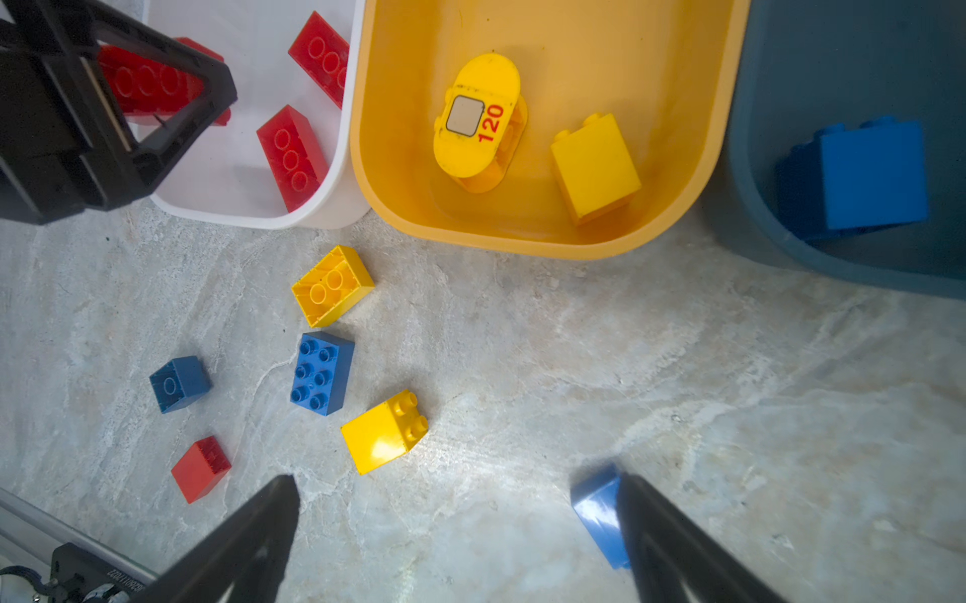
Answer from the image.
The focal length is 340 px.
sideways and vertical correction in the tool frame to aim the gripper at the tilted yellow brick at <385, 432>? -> To center the tilted yellow brick at <385, 432> on the tool axis, the gripper moves 43 millimetres to the left and 72 millimetres down.
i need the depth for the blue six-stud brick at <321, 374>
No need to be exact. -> That's 230 millimetres.
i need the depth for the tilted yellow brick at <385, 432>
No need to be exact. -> That's 207 millimetres.
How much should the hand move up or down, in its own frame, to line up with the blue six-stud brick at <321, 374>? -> The gripper's vertical error to the blue six-stud brick at <321, 374>, expressed in its own frame, is 57 millimetres down.
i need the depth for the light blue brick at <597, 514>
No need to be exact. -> That's 188 millimetres.
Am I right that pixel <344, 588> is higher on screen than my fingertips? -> No.
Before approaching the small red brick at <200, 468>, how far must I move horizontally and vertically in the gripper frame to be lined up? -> The alignment correction needed for the small red brick at <200, 468> in the gripper frame is 205 millimetres to the left and 149 millimetres down.
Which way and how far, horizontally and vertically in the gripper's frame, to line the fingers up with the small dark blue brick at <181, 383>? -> Move the gripper 217 millimetres to the left and 88 millimetres down.
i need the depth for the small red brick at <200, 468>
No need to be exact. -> That's 274 millimetres.
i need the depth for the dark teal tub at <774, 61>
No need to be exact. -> That's 173 millimetres.
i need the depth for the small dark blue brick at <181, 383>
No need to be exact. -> That's 269 millimetres.
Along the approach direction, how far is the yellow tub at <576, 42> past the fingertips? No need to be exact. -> 182 millimetres in the pointing direction.
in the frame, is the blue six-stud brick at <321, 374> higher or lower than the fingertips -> In the frame, the blue six-stud brick at <321, 374> appears higher than the fingertips.
